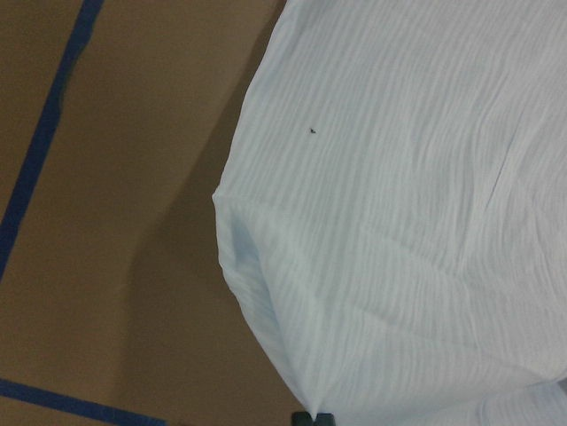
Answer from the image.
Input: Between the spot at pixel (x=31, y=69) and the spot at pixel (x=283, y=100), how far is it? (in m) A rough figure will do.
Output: That's roughly 0.14 m.
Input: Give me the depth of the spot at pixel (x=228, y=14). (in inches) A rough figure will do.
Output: Around 9 in.
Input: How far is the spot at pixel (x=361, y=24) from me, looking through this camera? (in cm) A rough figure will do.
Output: 25 cm from the camera.
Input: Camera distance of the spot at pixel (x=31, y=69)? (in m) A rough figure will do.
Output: Its depth is about 0.22 m.
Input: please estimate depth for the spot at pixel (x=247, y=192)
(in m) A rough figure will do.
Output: About 0.24 m from the camera.
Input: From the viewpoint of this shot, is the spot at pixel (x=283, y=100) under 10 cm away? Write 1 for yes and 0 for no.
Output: 0
